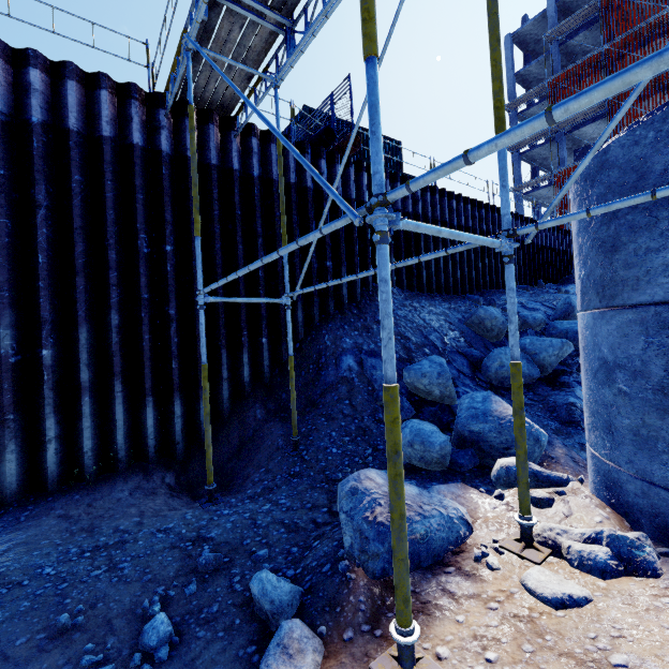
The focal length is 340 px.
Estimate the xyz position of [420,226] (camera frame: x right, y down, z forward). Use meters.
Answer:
(0.57, -0.70, 2.23)

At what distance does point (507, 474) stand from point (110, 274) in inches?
283

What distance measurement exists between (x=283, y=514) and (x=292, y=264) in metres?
5.99

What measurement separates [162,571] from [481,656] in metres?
3.14

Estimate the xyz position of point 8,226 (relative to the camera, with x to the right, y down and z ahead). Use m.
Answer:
(-5.38, -1.78, 5.70)

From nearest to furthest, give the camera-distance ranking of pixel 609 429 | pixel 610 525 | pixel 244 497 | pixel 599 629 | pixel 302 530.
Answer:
pixel 599 629 < pixel 610 525 < pixel 609 429 < pixel 302 530 < pixel 244 497

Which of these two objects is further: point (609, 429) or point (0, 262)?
point (0, 262)

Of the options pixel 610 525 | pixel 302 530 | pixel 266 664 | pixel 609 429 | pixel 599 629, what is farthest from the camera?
pixel 302 530

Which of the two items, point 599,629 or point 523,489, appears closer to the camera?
point 599,629

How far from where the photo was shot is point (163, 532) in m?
4.40

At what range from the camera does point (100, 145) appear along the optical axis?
6487mm

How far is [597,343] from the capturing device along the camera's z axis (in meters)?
3.41

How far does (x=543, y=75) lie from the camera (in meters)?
33.7

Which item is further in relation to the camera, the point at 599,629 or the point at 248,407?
the point at 248,407

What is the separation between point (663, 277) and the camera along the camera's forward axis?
2689mm

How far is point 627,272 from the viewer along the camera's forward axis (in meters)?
2.97

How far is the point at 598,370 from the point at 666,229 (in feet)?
4.62

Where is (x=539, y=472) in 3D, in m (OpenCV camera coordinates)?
(2.20, 1.47, 3.66)

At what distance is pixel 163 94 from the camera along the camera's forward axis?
23.2 feet

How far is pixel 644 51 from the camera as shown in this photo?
2413 cm

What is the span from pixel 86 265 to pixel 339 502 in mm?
6189

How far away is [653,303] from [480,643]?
2.91m

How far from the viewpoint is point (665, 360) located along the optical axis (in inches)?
107
